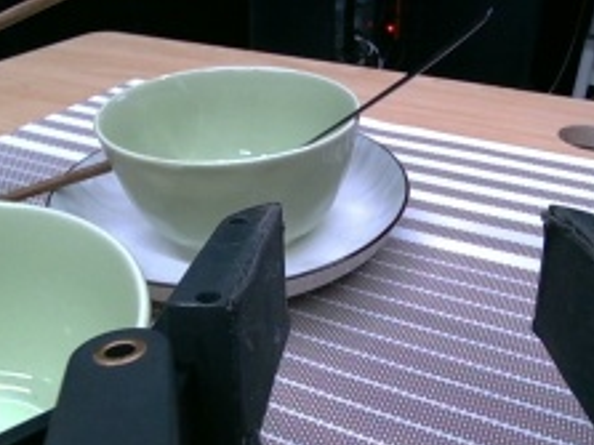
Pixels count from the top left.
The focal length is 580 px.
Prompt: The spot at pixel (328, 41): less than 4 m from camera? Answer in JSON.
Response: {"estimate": true}

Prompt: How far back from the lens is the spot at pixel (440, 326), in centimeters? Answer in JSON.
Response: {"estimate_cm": 24.8}

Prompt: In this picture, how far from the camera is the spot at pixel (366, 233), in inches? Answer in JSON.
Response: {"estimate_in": 11.5}

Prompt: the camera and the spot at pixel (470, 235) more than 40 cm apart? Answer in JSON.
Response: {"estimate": false}

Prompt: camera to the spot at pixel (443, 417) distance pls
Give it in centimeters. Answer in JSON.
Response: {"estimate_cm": 20.7}

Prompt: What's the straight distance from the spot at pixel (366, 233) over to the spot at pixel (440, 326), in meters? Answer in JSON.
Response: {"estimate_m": 0.065}

